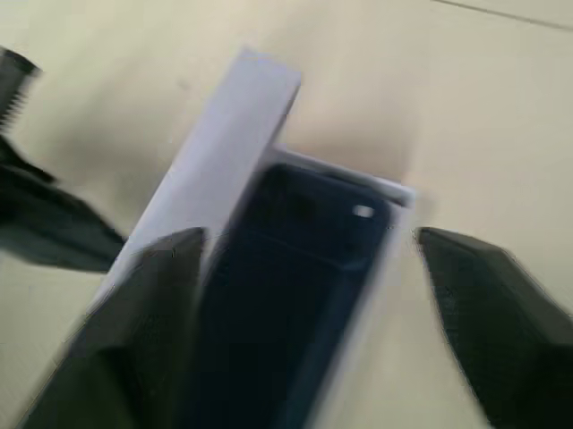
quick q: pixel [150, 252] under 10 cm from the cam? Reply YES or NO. YES
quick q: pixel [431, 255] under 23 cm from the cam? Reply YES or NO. YES
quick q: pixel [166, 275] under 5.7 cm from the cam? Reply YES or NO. NO
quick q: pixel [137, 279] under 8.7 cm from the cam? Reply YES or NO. YES
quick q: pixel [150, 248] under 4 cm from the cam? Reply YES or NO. NO
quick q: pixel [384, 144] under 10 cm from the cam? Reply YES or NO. NO
